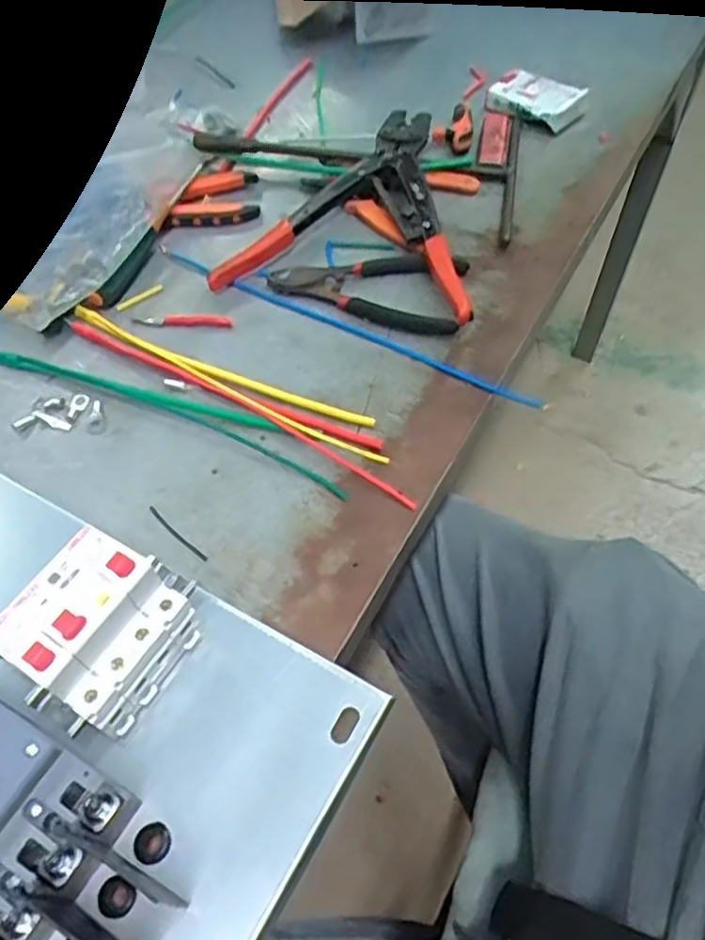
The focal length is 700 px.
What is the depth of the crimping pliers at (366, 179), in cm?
60.1
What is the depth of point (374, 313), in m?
0.556
